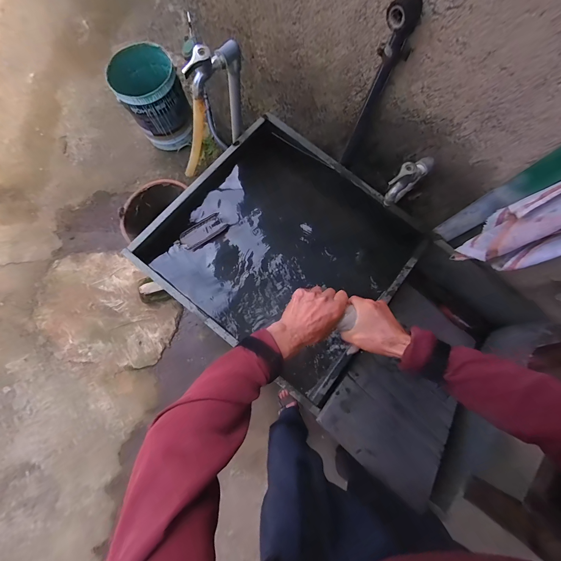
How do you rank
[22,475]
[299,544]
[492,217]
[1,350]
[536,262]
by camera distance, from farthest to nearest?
[1,350], [22,475], [492,217], [536,262], [299,544]

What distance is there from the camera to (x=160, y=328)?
1.314 metres

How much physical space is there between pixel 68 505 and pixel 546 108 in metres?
1.859

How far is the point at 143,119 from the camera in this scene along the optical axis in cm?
128.1

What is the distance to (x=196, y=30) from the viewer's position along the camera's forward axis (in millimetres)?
767

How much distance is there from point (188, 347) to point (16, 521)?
944 mm

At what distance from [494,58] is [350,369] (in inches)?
24.00

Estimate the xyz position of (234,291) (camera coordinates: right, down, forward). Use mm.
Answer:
(-115, 28, 682)

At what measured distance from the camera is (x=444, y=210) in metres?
0.674

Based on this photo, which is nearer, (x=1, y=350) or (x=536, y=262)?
(x=536, y=262)

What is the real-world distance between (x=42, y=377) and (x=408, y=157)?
5.544 feet

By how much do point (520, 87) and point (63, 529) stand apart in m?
1.916

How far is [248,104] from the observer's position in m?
0.863

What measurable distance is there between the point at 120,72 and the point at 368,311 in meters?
1.522

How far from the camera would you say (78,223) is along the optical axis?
1.420 meters

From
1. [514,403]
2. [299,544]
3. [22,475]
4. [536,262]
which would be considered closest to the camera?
[514,403]

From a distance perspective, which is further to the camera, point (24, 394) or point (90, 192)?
point (90, 192)

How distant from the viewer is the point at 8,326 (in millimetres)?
1322

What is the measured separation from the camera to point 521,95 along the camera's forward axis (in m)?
0.422

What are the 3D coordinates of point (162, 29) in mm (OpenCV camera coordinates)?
(-738, -1564, 1719)

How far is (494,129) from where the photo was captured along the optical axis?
47.9cm

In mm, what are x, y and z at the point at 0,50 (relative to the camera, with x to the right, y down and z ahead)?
(-1638, -1347, 1617)

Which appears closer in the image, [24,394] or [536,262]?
[536,262]
